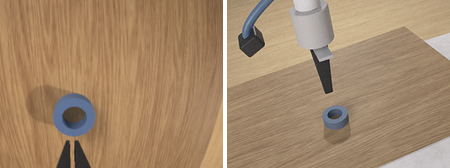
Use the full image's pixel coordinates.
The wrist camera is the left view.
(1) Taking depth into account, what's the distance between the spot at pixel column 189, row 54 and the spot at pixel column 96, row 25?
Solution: The spot at pixel column 96, row 25 lies at a distance from the spot at pixel column 189, row 54 of about 14.2 centimetres.
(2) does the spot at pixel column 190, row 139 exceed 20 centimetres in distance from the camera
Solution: yes
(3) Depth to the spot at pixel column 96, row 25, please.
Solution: From the viewpoint of this photo, the spot at pixel column 96, row 25 is 21.8 centimetres away.
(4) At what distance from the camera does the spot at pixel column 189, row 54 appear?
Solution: The camera is separated from the spot at pixel column 189, row 54 by 25.7 centimetres.
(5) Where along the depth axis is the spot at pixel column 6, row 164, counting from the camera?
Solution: From where the picture was taken, the spot at pixel column 6, row 164 is about 23.8 centimetres away.
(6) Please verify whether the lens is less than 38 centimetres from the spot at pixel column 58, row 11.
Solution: yes
